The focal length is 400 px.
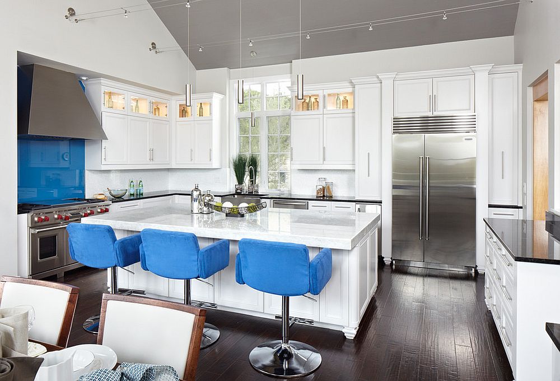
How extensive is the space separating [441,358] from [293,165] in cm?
419

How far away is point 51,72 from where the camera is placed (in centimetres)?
505

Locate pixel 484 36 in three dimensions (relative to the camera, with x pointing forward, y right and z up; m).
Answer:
(5.82, 3.00, 2.27)

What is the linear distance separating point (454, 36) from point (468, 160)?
197 centimetres

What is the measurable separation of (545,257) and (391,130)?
12.0 ft

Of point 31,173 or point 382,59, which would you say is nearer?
point 31,173

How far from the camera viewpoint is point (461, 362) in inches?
114

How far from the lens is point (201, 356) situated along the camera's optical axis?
300 cm

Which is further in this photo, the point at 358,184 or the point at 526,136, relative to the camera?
the point at 358,184

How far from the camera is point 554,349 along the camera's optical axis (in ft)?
7.70

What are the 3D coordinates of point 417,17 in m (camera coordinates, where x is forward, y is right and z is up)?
(5.64, 1.96, 2.47)

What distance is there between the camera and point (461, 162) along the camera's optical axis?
5395 mm

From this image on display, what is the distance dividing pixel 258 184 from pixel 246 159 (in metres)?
0.53

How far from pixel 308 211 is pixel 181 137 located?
3939 millimetres

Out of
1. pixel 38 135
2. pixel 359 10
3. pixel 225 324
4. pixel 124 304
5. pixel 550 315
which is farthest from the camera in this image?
pixel 359 10

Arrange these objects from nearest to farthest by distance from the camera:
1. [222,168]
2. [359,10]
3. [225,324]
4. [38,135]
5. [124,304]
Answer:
[124,304], [225,324], [38,135], [359,10], [222,168]

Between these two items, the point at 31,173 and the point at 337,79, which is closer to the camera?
the point at 31,173

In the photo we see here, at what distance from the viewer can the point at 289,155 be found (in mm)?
7309

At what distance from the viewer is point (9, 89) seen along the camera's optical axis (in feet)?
14.8

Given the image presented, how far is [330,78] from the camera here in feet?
22.2

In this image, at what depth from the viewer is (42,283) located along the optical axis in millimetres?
1831

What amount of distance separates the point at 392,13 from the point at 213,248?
177 inches

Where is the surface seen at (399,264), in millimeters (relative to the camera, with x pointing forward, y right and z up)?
(5848, 1754, -1090)
